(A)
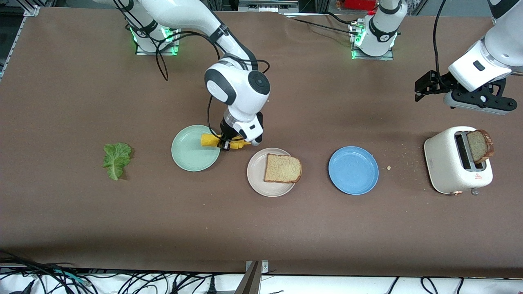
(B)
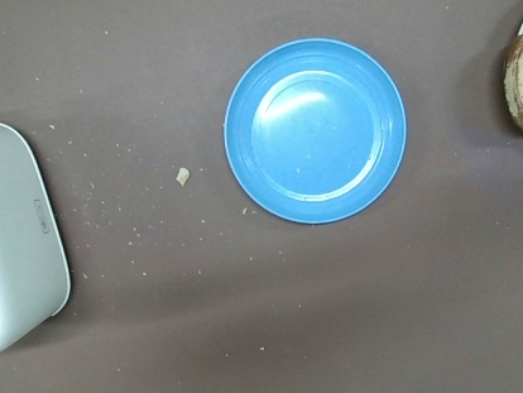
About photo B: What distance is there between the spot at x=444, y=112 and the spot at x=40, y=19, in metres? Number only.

0.461

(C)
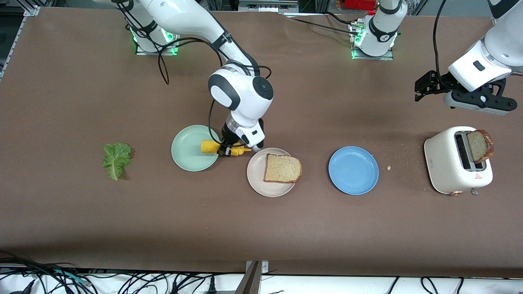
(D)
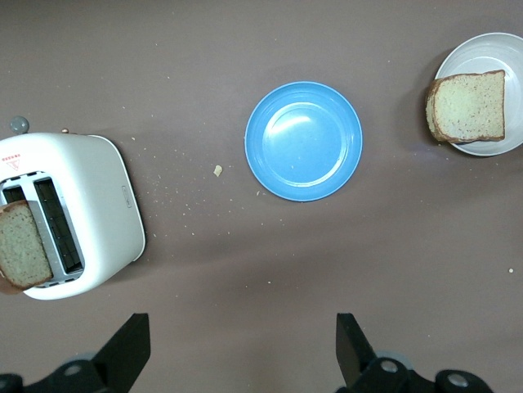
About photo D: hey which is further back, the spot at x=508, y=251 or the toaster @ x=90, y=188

spot at x=508, y=251

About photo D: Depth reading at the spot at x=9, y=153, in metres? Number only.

0.394

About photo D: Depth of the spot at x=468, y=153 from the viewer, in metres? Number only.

0.538

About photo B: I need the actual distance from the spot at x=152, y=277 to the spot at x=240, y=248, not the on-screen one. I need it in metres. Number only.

0.110

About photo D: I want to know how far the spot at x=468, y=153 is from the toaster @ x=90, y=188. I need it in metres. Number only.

0.598

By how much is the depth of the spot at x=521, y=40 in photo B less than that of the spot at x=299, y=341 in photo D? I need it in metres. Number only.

0.086

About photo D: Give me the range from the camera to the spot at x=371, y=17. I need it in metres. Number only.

0.528

